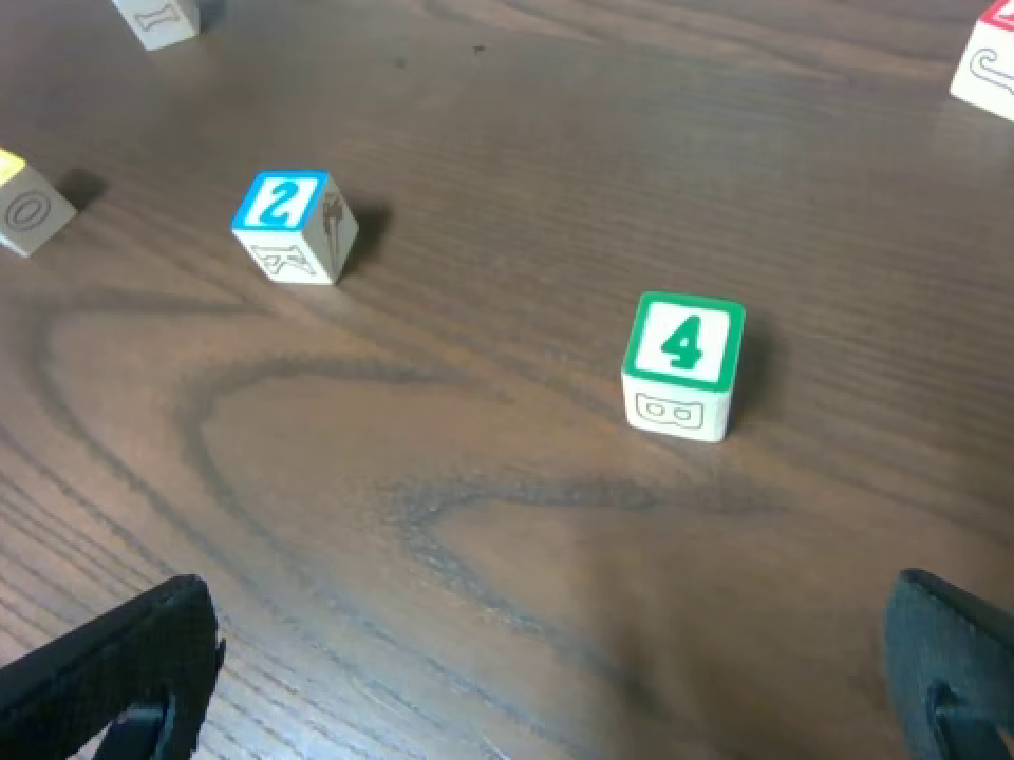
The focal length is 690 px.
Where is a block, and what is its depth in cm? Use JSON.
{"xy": [683, 351], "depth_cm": 18.7}
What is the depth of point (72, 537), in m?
0.223
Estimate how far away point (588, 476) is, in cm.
20.5
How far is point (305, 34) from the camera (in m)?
0.351
